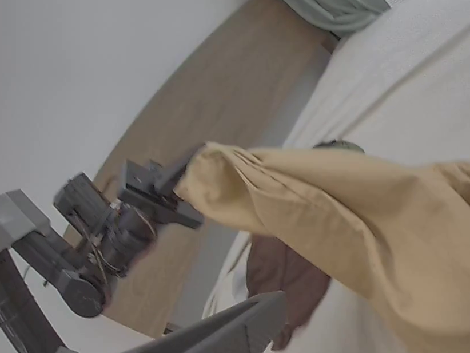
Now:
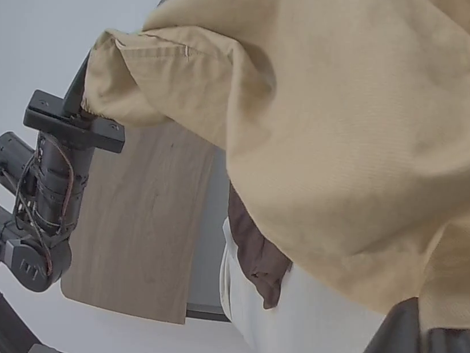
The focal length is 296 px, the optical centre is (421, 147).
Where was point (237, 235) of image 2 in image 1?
[252, 284]
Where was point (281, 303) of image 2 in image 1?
[289, 349]
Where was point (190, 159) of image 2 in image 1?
hidden
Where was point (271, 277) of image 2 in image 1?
[288, 328]
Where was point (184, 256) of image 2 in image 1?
[175, 279]
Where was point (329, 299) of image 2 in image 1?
out of view
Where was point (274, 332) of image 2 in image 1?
out of view
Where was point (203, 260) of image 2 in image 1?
[191, 287]
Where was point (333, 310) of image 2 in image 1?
out of view
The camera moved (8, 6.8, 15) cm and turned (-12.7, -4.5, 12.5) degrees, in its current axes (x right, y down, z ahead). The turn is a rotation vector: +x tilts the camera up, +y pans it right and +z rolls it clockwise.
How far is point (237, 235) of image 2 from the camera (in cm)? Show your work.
Match in image 1: (252, 284)
Lens distortion: too large to triangulate
Estimated depth ≈ 48.6 cm
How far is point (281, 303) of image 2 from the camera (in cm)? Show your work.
Match in image 1: (289, 349)
Lens distortion: too large to triangulate
Estimated depth ≈ 37.0 cm
